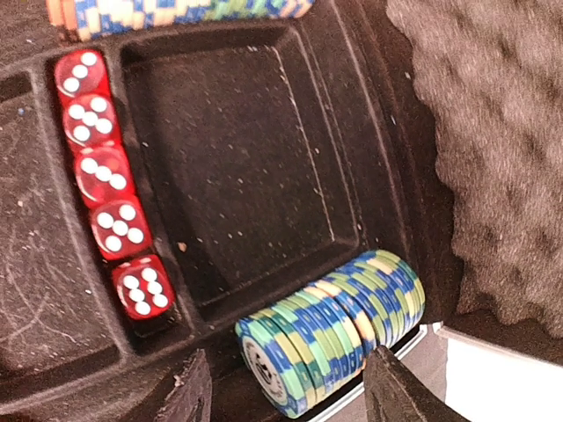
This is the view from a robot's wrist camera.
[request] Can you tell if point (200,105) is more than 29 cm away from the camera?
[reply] No
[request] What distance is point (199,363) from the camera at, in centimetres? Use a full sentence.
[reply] The z-distance from the camera to point (199,363) is 8.2 cm.
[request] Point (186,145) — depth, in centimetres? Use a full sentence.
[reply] In camera coordinates, point (186,145) has a depth of 12.0 cm.
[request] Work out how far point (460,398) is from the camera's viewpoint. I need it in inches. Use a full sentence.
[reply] Point (460,398) has a depth from the camera of 8.7 in.
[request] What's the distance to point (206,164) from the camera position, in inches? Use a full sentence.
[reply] Point (206,164) is at a depth of 4.9 in.
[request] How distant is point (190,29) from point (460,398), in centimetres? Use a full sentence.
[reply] The estimated distance from point (190,29) to point (460,398) is 35.7 cm.
